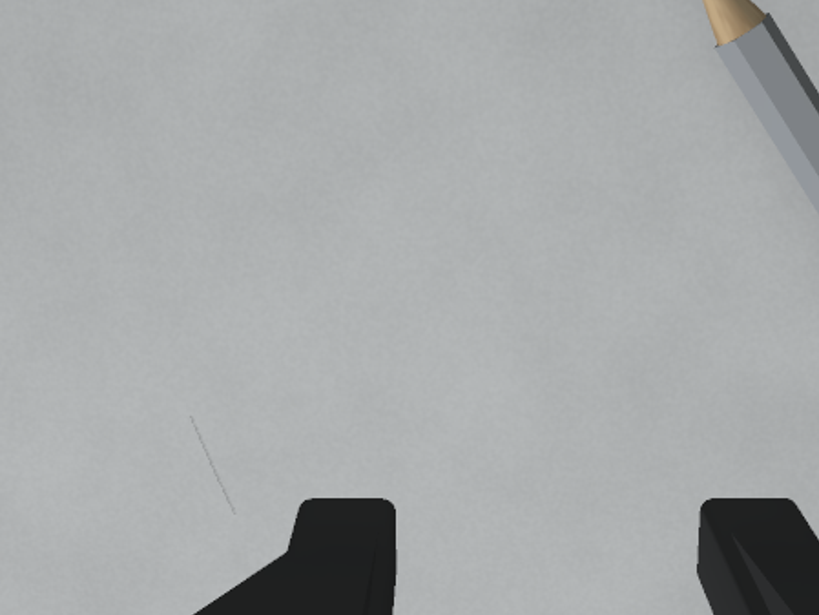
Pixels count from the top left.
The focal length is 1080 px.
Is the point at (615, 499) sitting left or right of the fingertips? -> right
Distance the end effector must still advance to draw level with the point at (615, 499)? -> roughly 3.7 cm
